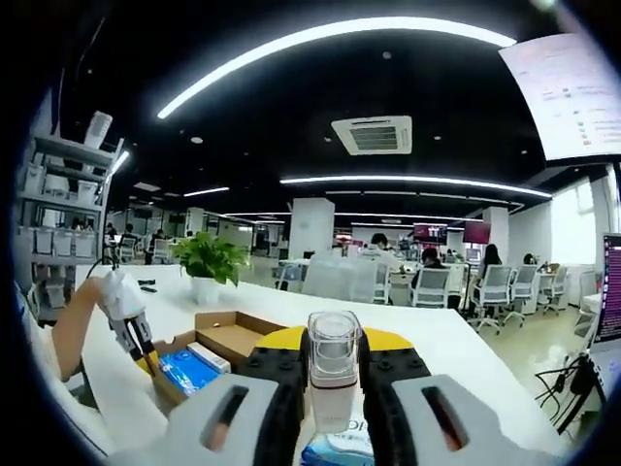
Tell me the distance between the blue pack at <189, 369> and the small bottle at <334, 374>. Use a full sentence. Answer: The distance of the blue pack at <189, 369> from the small bottle at <334, 374> is about 0.34 m.
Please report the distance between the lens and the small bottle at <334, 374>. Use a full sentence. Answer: Along the camera's viewing axis, the small bottle at <334, 374> is 0.10 m out.
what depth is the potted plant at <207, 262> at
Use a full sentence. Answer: Measured from the camera, the potted plant at <207, 262> is 0.76 m away.
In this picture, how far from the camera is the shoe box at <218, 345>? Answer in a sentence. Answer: The distance from the camera to the shoe box at <218, 345> comes out to 0.33 m.
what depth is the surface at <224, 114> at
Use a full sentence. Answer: From the lens, the surface at <224, 114> is about 2.10 m away.
